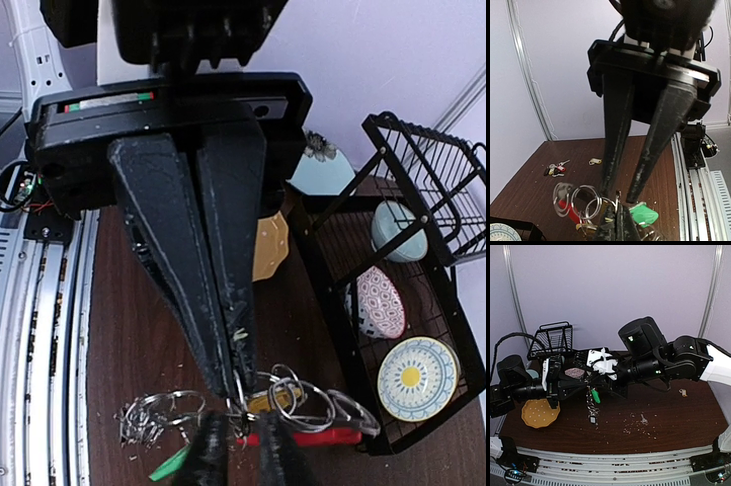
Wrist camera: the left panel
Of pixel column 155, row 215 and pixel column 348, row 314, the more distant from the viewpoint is pixel column 348, row 314.
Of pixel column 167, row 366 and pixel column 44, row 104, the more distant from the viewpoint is pixel column 167, row 366.
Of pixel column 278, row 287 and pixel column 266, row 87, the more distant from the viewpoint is pixel column 278, row 287.
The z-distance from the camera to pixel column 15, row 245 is 15.6 inches.
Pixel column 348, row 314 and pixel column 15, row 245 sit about 18.3 inches from each other.
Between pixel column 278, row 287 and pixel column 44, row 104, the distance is 17.5 inches.
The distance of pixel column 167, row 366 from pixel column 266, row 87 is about 14.4 inches.
